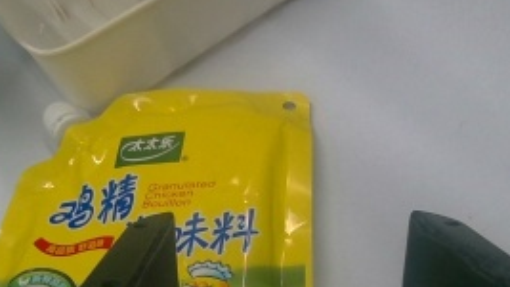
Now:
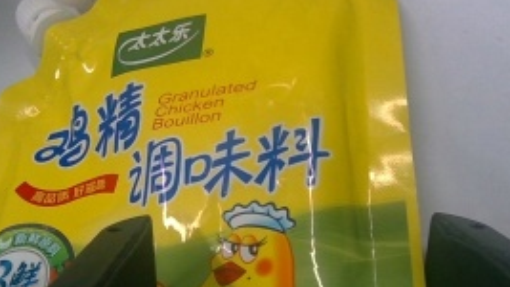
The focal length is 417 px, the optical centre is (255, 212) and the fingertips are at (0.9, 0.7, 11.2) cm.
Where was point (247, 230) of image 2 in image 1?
[202, 279]
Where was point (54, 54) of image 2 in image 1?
[70, 146]
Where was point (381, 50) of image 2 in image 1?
[298, 167]
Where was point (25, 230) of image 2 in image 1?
[40, 273]
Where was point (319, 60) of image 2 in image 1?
[258, 170]
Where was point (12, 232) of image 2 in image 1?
[29, 274]
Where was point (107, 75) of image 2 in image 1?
[111, 166]
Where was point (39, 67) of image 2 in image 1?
[56, 154]
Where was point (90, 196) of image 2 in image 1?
[92, 250]
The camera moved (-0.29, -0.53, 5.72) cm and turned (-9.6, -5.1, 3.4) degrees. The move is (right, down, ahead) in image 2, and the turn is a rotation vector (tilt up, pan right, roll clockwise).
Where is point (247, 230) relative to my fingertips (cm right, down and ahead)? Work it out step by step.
Match in image 1: (202, 279)
Lens distortion: small
Without the rotation = (202, 279) rotated by (9.6, 5.1, -3.4) degrees = (242, 210)
Disparity in y = 210 − 230 = -20 px
Pixels from centre = 210 − 212 = -2 px
Depth = (focal length × move down − pixels from centre × move ahead) / disparity = (417 × (-0.53) − (-2) × 5.72) / (-20) = (-221.01 − (-11.44)) / (-20) = -209.57 / (-20) = 10.5 cm
Right of the camera = (x − centre x) × depth / focal length = (247 − 255) × 10.5 / 417 = -0.2 cm
Down from the camera = (y − centre y) × depth / focal length = (230 − 212) × 10.5 / 417 = 0.5 cm
From the fingertips = (right, down, depth) − fingertips = (-0.2, 0.5, 10.5) − (0.9, 0.7, 11.2) = (-1.1, -0.2, -0.7) cm
Between the fingers? yes
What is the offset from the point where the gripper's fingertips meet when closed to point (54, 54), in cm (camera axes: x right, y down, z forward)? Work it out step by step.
Match in image 1: (70, 146)
Lens distortion: small
Without the rotation = (70, 146) rotated by (9.6, 5.1, -3.4) degrees = (101, 86)
Disparity in x = 101 − 54 = 47 px
Pixels from centre = 101 − 255 = -154 px
Depth = (focal length × move right − pixels from centre × move ahead) / disparity = (417 × (-0.29) − (-154) × 5.72) / 47 = (-120.93 − (-880.88)) / 47 = 759.95 / 47 = 16.2 cm
Right of the camera = (x − centre x) × depth / focal length = (54 − 255) × 16.2 / 417 = -7.8 cm
Down from the camera = (y − centre y) × depth / focal length = (54 − 212) × 16.2 / 417 = -6.1 cm
From the fingertips = (right, down, depth) − fingertips = (-7.8, -6.1, 16.2) − (0.9, 0.7, 11.2) = (-8.7, -6.8, 5.0) cm
Between the fingers? no
